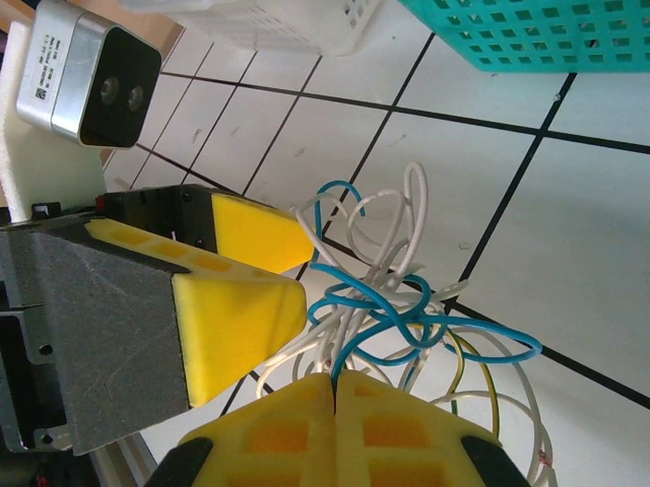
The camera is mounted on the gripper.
[request] Please determine how far apart pixel (144, 261) and pixel (224, 276) are. Give it in cm. Answer in JSON.
[reply] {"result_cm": 1.9}
[request] Looking at this photo, what's the depth of pixel (75, 50) in cm? Answer in JSON.
[reply] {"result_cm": 12.9}
[request] camera to pixel (379, 238) distance pls
Give it in cm. Answer in JSON.
[reply] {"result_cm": 24.1}
[request] Which one is more in the foreground, pixel (258, 256) or pixel (144, 261)? Answer in JSON.
[reply] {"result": "pixel (144, 261)"}
[request] Which is at less depth: pixel (198, 444) or pixel (125, 98)? Answer in JSON.
[reply] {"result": "pixel (198, 444)"}
[request] Q: distance between pixel (125, 98) and pixel (198, 444) in cm? Answer in JSON.
[reply] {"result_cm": 13.8}
